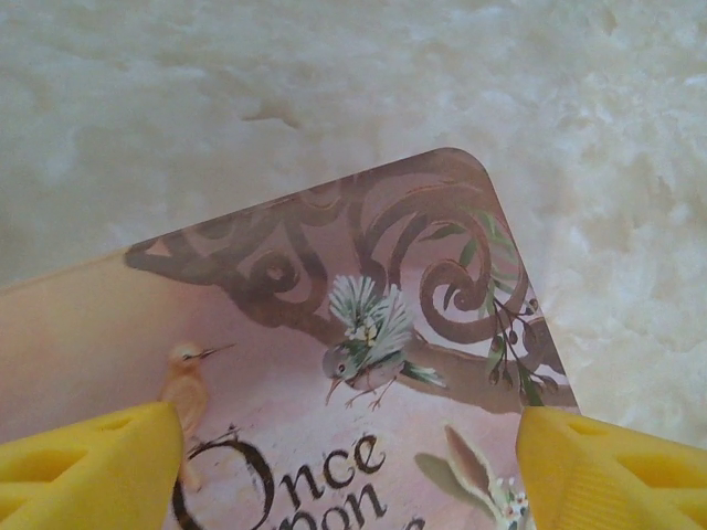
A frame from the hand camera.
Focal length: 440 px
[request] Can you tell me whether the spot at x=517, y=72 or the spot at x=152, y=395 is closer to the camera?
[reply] That would be the spot at x=152, y=395.
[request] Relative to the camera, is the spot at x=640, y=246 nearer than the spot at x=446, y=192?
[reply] no
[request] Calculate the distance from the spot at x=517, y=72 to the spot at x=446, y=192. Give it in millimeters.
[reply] That's roughly 162 mm.
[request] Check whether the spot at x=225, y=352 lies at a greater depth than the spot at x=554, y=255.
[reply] no
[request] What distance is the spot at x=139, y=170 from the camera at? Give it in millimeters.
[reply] Depth: 196 mm.
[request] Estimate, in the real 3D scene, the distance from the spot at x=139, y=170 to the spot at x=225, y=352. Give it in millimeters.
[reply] It's about 121 mm.
